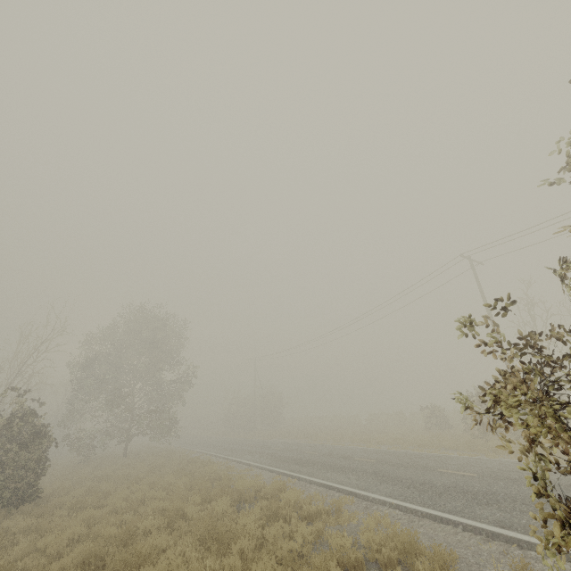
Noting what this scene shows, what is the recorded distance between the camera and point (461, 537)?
6480mm

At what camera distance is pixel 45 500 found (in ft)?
43.0

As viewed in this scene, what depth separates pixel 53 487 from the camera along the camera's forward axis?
15.4m

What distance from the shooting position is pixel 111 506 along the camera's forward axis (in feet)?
37.8

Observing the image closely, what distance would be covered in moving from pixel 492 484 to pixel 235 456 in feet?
55.9

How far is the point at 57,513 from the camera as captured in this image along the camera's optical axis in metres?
10.6

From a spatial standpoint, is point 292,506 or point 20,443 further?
point 20,443

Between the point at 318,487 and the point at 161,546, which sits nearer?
the point at 161,546

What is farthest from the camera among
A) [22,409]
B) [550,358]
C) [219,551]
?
[22,409]

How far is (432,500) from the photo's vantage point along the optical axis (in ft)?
27.4

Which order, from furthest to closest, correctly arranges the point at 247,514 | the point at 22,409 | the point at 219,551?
the point at 22,409 → the point at 247,514 → the point at 219,551

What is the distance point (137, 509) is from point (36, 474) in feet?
18.0

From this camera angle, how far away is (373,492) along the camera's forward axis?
382 inches

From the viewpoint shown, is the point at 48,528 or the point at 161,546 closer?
the point at 161,546

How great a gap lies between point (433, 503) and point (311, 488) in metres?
5.03

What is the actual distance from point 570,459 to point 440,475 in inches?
401

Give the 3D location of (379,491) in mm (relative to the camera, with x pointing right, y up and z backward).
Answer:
(3220, -7034, -9766)

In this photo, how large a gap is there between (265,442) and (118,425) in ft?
48.3

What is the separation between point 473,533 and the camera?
21.4 feet

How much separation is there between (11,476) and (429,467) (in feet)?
56.2

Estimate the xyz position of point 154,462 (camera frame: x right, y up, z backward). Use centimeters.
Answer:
(-955, -1294, -2086)

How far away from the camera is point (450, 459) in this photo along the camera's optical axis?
1324 cm
